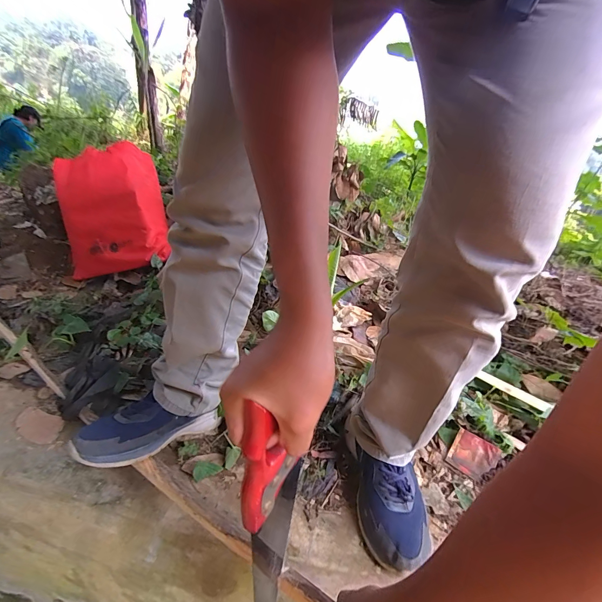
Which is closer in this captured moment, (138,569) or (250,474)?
(250,474)

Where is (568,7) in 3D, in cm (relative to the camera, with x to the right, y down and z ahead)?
(22.4, -24.7, 28.4)

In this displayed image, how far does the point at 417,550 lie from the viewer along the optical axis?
0.477 metres

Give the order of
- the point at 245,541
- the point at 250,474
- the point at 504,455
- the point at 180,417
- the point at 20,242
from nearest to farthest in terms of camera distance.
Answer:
the point at 250,474, the point at 245,541, the point at 180,417, the point at 504,455, the point at 20,242

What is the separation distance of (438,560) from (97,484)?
1.747ft

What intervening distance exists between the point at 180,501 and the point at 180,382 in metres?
0.184

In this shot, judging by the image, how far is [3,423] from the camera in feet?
1.902

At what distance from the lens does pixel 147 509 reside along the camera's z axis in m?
0.500

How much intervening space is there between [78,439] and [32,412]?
0.243 m

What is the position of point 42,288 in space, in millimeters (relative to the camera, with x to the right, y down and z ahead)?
(-937, -44, 1092)

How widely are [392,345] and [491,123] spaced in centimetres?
28.6

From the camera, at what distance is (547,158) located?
11.80 inches

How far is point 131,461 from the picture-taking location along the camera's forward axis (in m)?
0.501

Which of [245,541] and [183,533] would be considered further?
[183,533]

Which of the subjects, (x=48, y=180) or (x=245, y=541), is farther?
(x=48, y=180)

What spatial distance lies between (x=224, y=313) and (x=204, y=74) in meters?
0.311

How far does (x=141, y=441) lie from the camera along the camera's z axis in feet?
1.690

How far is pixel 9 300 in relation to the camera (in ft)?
3.371

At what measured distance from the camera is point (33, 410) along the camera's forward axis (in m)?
0.614

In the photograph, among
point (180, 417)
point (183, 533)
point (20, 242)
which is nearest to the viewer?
point (183, 533)

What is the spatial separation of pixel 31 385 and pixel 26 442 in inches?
6.55

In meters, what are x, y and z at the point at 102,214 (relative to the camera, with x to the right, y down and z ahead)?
(-0.686, -0.299, 1.055)

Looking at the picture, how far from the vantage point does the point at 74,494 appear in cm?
49.3
